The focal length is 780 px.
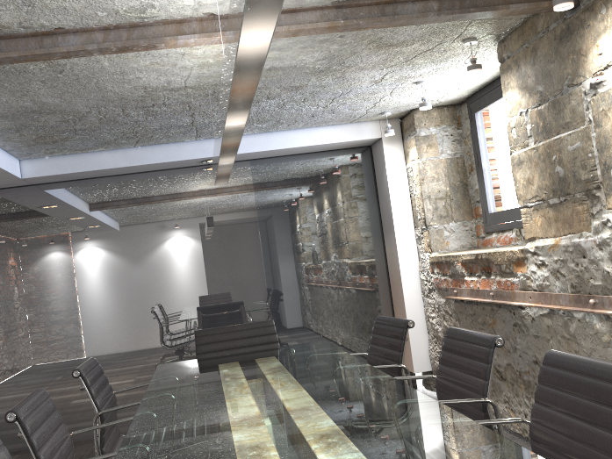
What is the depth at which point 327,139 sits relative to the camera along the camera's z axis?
5.93 meters

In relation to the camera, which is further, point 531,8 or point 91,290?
point 91,290

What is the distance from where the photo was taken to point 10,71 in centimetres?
340

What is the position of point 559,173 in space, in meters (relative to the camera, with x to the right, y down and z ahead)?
(1.15, -0.25, 3.54)

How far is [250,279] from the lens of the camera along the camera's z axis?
6.20 meters

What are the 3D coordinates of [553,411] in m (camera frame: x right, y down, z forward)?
(0.63, 0.46, 1.98)

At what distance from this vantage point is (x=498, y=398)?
4.67 meters

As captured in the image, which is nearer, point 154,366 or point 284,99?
point 284,99

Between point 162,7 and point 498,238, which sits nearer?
point 162,7

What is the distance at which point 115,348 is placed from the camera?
19.8 ft

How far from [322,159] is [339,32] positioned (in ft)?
9.26

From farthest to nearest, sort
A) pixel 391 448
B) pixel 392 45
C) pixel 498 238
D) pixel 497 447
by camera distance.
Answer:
pixel 498 238 → pixel 392 45 → pixel 391 448 → pixel 497 447

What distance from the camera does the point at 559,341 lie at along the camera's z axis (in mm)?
3750

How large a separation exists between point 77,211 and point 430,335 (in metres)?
2.88

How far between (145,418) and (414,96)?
131 inches

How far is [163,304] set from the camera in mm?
6098

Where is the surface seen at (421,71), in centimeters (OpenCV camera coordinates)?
(66, -91, 451)

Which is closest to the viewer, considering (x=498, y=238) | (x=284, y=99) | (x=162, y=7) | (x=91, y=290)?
(x=162, y=7)

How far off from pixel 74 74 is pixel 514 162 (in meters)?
2.21

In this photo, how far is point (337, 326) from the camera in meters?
6.25

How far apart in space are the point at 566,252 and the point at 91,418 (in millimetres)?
3970

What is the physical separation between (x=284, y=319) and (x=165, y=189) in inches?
54.9

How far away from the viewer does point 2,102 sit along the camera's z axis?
3.91 metres
